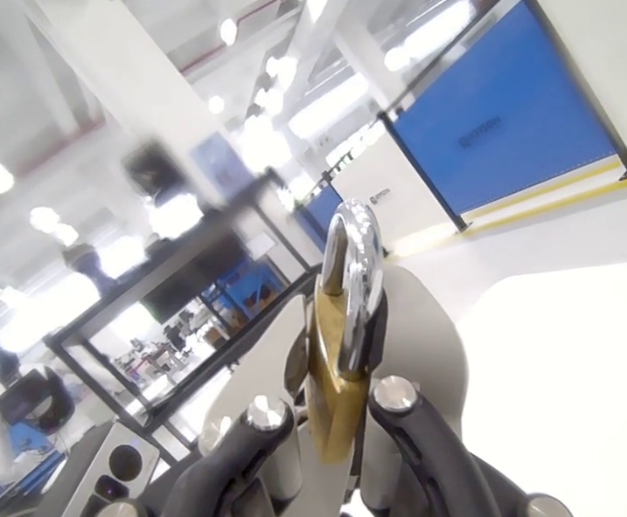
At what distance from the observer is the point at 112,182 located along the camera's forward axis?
4890 mm

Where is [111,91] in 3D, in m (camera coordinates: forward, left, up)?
(2.596, 1.158, 0.961)

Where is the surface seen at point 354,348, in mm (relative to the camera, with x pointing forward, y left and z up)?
(108, -11, -23)

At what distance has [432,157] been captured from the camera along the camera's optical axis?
3.209m

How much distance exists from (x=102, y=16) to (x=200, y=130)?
781 mm

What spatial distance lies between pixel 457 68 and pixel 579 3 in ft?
2.554

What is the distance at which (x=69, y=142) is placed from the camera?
4.435 meters

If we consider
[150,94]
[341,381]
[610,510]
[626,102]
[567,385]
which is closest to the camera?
[341,381]

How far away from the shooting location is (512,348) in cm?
51.5

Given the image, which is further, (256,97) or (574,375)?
(256,97)

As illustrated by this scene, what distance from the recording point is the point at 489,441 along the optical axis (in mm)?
397

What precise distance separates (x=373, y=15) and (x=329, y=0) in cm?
118.6

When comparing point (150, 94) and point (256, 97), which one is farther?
point (256, 97)

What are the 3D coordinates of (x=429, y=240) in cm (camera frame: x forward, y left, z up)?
(379.9, -106.0, 16.8)

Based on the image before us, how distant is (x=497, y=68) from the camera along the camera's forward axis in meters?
2.370

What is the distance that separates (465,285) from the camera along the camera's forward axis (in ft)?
8.214

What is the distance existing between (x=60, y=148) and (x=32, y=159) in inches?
10.94

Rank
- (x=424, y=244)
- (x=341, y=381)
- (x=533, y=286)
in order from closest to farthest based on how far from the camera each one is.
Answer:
1. (x=341, y=381)
2. (x=533, y=286)
3. (x=424, y=244)

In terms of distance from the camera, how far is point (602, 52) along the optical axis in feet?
6.245

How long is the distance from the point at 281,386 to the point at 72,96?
4626mm

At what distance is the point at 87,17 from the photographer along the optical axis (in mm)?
2517

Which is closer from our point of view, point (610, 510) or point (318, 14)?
point (610, 510)

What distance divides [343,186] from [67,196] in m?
3.049
